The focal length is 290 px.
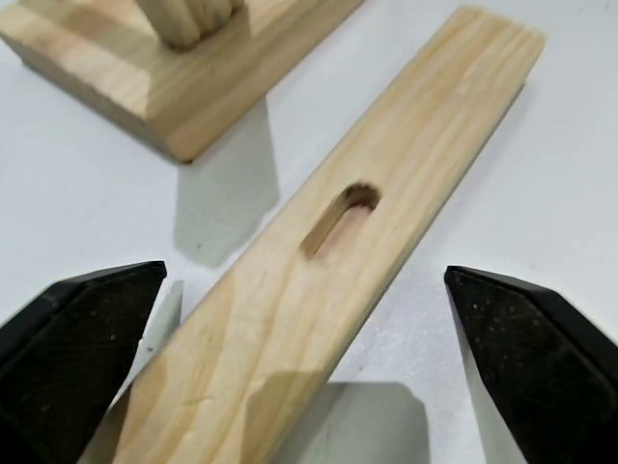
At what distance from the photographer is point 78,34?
0.131m

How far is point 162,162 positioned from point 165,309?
0.067 m

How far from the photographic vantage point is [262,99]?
0.461 ft

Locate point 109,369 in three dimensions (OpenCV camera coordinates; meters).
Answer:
(-0.050, 0.030, 0.074)

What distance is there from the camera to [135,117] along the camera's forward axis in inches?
4.44

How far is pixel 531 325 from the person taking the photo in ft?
0.206

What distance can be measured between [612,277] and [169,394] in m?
0.145

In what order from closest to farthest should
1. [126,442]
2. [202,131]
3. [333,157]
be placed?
[126,442], [333,157], [202,131]

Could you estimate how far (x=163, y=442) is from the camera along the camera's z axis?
0.069 meters

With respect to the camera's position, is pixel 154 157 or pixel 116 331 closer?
pixel 116 331

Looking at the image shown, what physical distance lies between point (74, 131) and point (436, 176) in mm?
166

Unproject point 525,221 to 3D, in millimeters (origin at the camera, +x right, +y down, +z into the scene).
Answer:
(82, -11, 110)

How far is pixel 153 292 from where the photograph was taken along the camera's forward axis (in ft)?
0.296

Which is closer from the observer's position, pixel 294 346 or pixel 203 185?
pixel 294 346

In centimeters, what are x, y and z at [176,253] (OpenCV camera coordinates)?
(-5.1, 0.1, 11.5)

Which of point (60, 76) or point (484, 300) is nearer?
point (484, 300)

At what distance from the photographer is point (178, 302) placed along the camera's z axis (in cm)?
10.8

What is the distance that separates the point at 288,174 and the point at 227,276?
5.7 centimetres

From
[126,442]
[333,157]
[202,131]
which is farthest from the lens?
[202,131]

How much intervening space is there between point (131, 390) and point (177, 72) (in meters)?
0.112

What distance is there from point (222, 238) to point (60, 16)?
14.0cm

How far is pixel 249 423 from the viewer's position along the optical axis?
0.226 feet

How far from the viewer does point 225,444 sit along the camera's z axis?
6.8 centimetres
